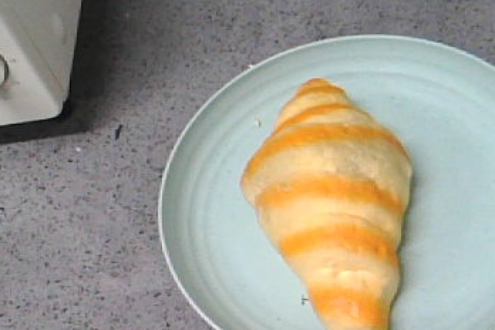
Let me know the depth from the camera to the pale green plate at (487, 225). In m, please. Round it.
0.34 m
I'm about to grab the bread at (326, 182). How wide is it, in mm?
76 mm
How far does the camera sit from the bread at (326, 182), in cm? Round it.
33 cm
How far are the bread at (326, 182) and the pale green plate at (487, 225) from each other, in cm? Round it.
9 cm
